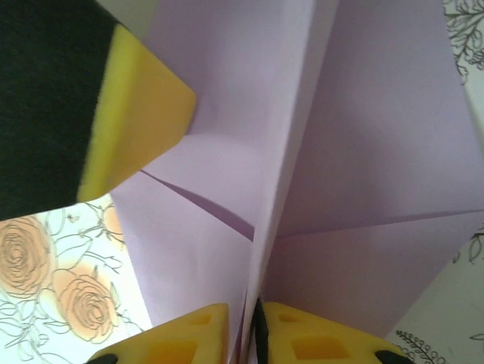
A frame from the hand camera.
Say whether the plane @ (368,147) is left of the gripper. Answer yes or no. No.
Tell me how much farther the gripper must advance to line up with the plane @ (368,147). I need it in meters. About 0.016 m, forward only.
